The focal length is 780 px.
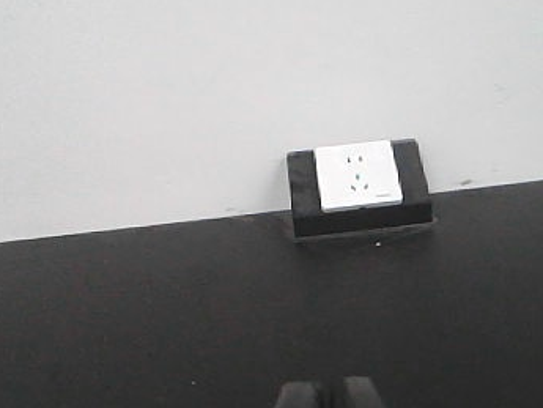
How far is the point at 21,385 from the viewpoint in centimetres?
59.8

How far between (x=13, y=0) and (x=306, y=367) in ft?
1.605

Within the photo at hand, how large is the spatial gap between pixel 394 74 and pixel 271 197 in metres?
0.193

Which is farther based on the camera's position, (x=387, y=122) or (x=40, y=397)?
(x=387, y=122)

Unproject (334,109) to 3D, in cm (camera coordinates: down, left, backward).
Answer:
(-10.3, -6.9, -84.5)

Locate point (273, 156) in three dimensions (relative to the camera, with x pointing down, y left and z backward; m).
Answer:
(-0.053, -0.002, -0.863)

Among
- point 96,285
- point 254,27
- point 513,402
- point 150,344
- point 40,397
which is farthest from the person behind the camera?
point 254,27

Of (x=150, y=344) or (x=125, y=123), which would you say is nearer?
(x=150, y=344)

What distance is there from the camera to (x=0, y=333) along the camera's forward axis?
0.683 m

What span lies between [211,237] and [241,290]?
0.139 metres

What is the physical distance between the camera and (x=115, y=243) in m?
0.846

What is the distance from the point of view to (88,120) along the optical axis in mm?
847

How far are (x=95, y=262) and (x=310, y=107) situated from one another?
27.9cm

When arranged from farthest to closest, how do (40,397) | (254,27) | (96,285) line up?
(254,27) > (96,285) > (40,397)

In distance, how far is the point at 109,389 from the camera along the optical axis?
0.575 meters

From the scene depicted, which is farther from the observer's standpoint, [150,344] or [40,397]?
[150,344]

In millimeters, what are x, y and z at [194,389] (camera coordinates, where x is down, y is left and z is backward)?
(134, 55, -560)

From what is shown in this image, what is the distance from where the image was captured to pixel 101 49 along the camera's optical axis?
0.822 m

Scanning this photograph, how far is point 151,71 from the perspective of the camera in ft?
2.723

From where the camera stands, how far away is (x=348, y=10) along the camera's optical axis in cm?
80.7

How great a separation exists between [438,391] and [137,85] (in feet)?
1.571

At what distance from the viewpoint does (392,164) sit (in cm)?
82.1

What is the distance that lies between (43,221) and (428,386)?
1.716 feet
